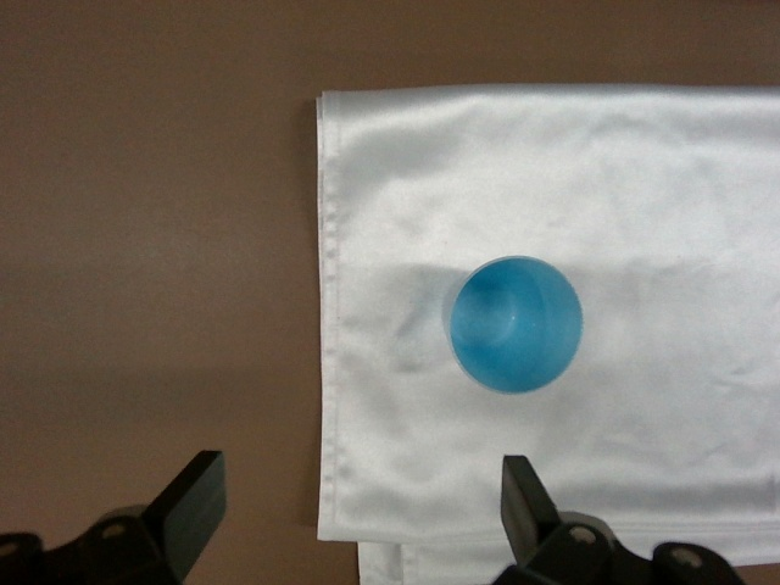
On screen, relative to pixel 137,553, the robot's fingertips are higher.
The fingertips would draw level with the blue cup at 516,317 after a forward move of 0.178 m.
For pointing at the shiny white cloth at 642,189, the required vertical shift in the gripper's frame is up.
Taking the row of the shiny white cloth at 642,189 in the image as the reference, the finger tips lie below it.
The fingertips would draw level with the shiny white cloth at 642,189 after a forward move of 0.192 m.
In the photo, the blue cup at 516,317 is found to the right of the gripper.
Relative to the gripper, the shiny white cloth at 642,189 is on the right.
